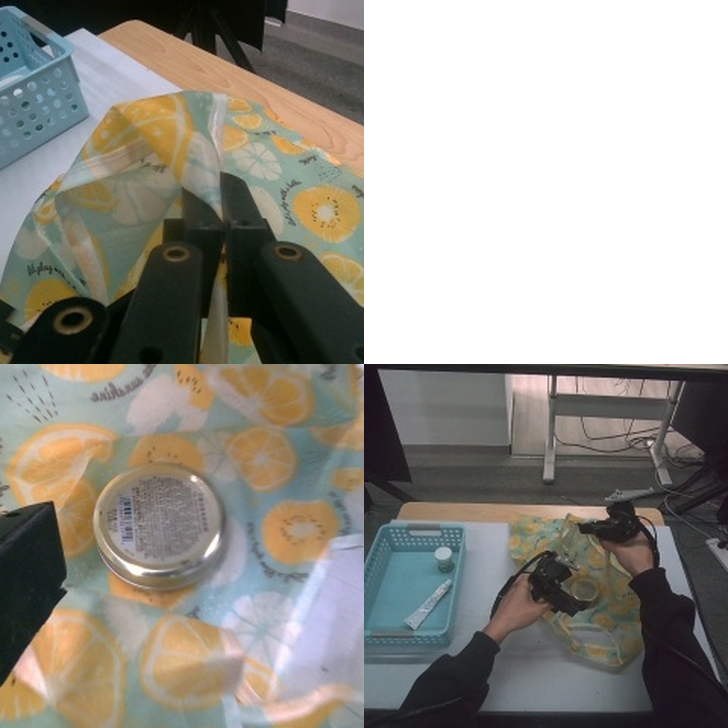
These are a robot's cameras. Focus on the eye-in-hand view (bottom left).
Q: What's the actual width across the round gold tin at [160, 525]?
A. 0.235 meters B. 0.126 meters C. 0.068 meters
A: C
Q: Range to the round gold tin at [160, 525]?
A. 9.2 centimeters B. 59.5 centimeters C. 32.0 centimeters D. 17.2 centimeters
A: D
